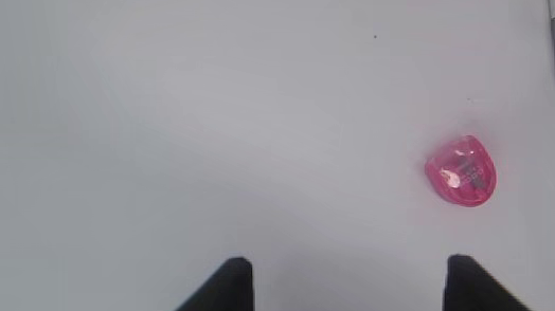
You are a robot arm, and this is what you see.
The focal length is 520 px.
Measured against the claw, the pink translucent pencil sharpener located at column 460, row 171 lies right.
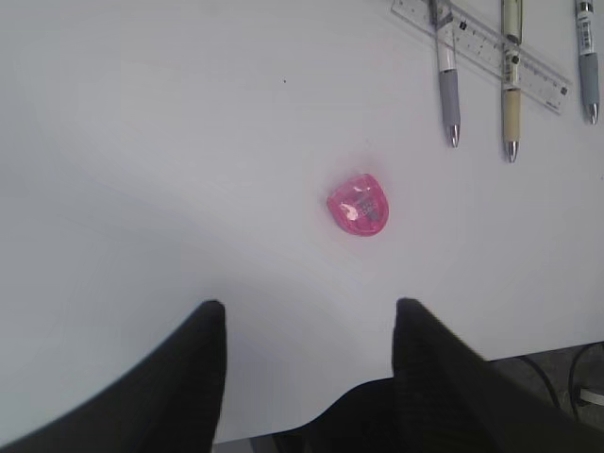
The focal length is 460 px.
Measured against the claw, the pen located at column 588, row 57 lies right.
